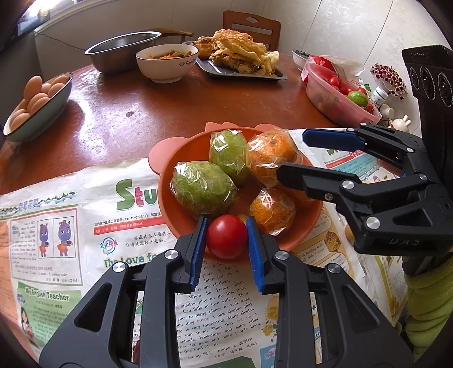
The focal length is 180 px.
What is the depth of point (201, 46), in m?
0.340
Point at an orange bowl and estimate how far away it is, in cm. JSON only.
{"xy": [185, 218], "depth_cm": 13.0}
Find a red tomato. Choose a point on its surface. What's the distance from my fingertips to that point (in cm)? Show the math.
Where the fingertips would meet: pixel (225, 226), depth ≈ 13.1 cm
Red tomato: pixel (226, 236), depth ≈ 10.3 cm
Forward = object depth − fingertip depth = 10.3 − 13.1 = -2.8 cm
Right of the fingertips ≈ 0.0 cm
Down from the fingertips ≈ -0.1 cm
Straight-line distance = √(forward² + right² + down²) = √((-2.8)² + 0.0² + (-0.1)²) = 2.8 cm
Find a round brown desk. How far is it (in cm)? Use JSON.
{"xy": [141, 107], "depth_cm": 21.7}
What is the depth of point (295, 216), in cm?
15.1
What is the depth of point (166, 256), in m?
0.075
